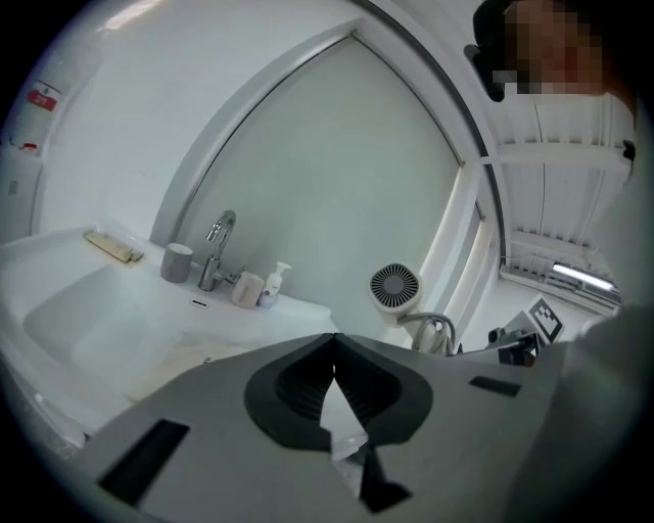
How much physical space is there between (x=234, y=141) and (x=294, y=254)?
584 mm

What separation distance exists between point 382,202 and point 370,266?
0.406m

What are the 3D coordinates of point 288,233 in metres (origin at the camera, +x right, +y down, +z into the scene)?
(-0.194, -0.121, 0.695)

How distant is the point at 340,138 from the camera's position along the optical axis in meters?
0.694

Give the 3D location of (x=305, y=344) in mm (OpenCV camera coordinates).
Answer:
(-16, 55, 91)

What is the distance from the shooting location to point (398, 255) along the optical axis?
3.491ft

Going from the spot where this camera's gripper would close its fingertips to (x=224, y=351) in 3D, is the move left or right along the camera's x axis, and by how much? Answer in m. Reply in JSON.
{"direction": "left", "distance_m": 0.329}

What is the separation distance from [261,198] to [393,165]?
33.20 inches

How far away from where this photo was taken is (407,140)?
0.891m

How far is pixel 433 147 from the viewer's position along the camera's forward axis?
3.404 feet

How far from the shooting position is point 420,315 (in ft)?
0.540

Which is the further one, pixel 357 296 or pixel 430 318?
pixel 357 296

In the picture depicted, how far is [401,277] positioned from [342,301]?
2.558 feet

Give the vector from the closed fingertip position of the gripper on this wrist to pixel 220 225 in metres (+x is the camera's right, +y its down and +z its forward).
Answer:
(-0.255, -0.130, 0.188)

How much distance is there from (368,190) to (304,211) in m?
0.407

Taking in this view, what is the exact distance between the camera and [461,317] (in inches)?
70.53

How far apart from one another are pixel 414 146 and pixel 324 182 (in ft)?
2.785

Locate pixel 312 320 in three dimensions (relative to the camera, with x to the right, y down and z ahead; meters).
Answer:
(-0.080, 0.267, 0.645)

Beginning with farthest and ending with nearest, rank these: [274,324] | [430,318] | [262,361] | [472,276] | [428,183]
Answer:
[472,276] → [428,183] → [274,324] → [430,318] → [262,361]

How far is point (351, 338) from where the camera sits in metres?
0.098

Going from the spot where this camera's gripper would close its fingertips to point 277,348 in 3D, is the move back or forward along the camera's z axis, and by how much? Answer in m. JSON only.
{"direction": "back", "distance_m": 0.028}

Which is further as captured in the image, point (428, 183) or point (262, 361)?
point (428, 183)

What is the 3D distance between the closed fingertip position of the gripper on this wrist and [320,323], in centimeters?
58.6

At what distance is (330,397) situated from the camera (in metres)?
0.289

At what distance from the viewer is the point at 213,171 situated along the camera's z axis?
1.616 feet

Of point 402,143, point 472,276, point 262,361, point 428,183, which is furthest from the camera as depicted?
point 472,276
